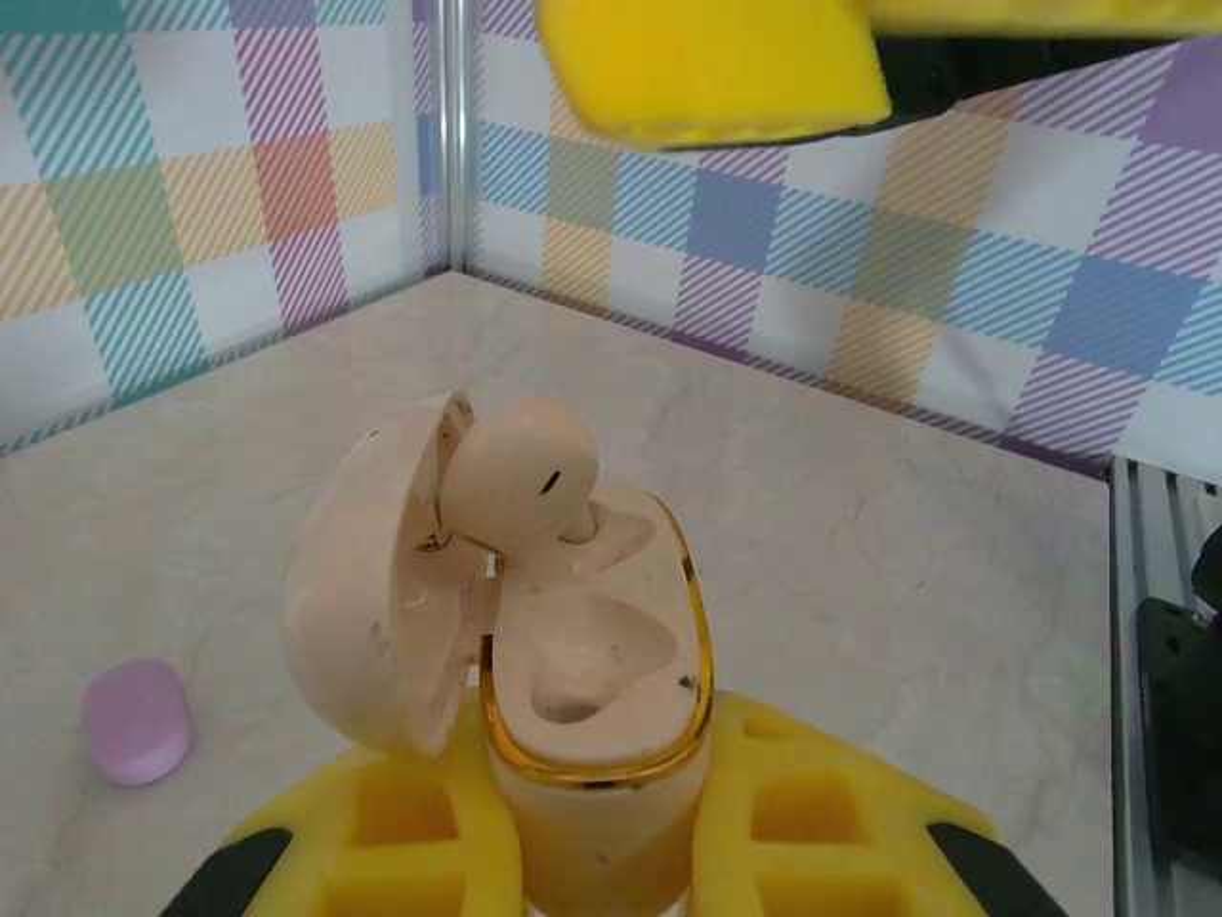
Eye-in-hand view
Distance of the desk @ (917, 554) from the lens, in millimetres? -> ~527 millimetres
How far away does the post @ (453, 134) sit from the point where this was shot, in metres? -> ~0.837 metres
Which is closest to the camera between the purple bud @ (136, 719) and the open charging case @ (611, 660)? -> the open charging case
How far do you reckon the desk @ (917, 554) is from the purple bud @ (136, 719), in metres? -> ~0.477 metres
